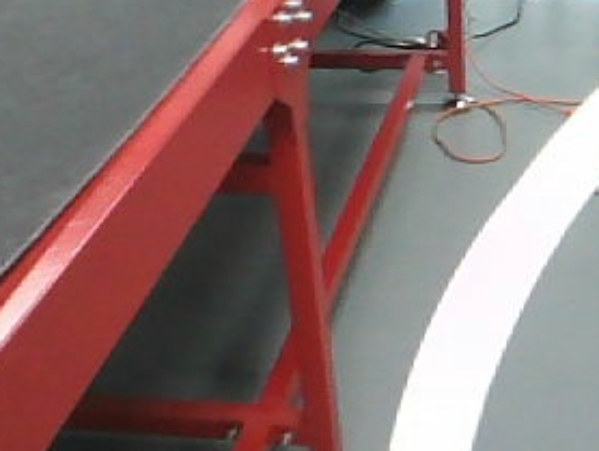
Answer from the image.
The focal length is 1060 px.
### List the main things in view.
Framed structure, bolts, cables, floor, curved strip

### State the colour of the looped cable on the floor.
Orange

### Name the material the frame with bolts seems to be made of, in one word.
Metal

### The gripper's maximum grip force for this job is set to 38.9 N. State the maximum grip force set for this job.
The maximum grip force is set to 38.9 N.

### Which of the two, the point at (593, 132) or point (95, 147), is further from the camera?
That would be point (95, 147).

